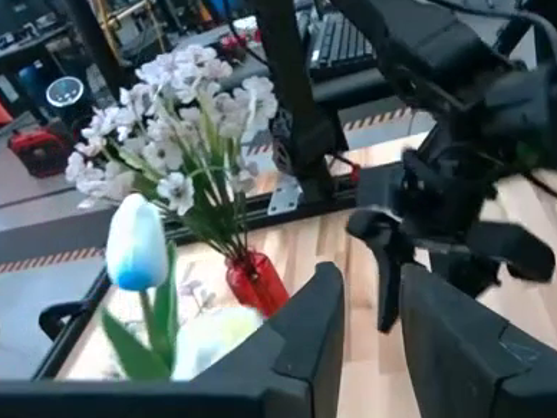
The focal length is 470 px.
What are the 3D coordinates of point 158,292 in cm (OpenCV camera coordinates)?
(-6.2, 4.4, 25.2)

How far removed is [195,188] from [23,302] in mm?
2470

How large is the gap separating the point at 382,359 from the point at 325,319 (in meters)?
0.44

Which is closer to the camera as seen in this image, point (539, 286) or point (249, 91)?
point (249, 91)

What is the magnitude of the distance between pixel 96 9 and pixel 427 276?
3.682 ft

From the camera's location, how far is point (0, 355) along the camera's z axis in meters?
2.23

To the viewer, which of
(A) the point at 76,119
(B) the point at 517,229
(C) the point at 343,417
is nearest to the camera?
(B) the point at 517,229

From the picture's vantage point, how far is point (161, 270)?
0.24 metres

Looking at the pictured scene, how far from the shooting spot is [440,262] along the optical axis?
339 millimetres

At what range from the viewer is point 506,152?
0.33m

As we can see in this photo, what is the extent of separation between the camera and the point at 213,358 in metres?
0.13

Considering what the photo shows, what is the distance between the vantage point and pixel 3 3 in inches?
135.68

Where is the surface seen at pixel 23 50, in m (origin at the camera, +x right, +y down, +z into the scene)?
(-1.839, -1.150, 3.561)

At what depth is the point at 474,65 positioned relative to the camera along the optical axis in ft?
1.17

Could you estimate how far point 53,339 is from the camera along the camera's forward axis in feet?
2.43

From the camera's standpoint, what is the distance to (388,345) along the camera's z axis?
0.49 meters

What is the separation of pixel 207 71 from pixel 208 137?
0.06 m

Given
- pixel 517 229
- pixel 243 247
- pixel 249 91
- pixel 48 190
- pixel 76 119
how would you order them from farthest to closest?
1. pixel 48 190
2. pixel 76 119
3. pixel 243 247
4. pixel 249 91
5. pixel 517 229

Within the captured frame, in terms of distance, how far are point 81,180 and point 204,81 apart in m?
0.14

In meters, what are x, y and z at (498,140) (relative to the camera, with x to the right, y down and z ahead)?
(0.164, -0.051, 0.328)

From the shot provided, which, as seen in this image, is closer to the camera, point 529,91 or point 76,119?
point 529,91

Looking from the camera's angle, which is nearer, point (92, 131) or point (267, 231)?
point (92, 131)

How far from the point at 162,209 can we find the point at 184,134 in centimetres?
7.2
